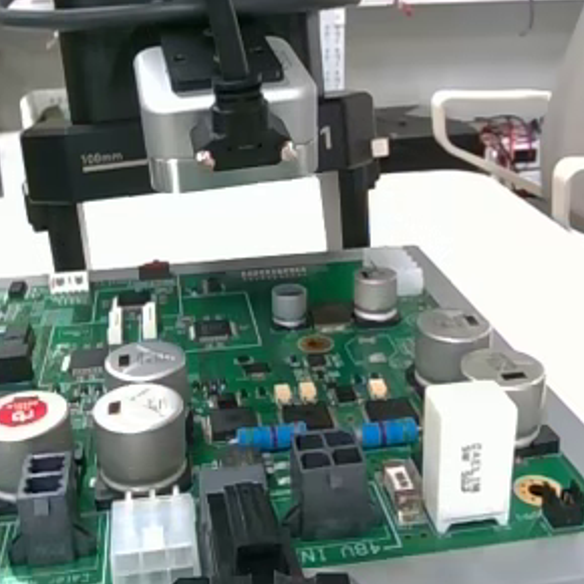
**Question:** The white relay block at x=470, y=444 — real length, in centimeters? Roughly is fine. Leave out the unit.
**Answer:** 3

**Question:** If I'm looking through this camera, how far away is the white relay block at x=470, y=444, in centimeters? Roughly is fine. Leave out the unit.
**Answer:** 15

